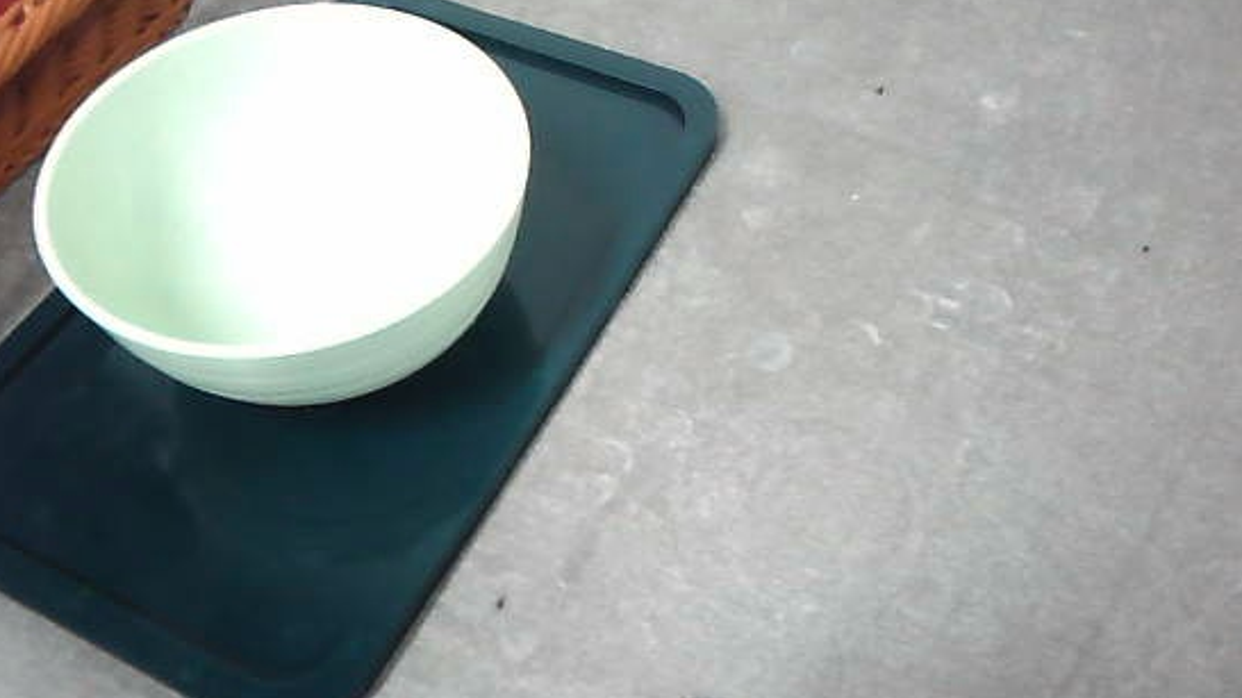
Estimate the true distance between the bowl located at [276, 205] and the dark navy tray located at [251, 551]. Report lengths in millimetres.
Around 114 mm
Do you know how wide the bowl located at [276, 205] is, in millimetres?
Around 124 mm
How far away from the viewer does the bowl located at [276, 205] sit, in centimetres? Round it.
Around 33 cm
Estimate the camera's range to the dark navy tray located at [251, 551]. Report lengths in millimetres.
Around 285 mm
